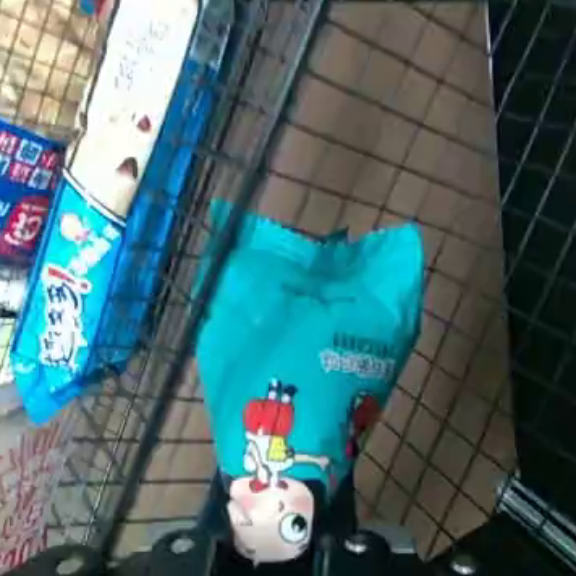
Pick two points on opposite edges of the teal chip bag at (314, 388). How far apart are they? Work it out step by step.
Real size ≈ 4.0 cm
Opposite edges: (197, 347), (379, 411)
Apparent size = sqrt((379 - 197)^2 + (411 - 347)^2) = 193 px
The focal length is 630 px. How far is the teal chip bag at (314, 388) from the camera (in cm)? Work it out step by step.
Depth = focal length * real size / apparent size = 630 * 4.0 / 193 = 13.1 cm
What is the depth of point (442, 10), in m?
0.58
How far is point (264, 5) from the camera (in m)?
0.32
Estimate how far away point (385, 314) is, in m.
0.13
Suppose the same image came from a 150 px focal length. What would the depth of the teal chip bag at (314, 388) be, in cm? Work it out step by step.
Depth = focal length * real size / apparent size = 150 * 4.0 / 193 = 3.1 cm
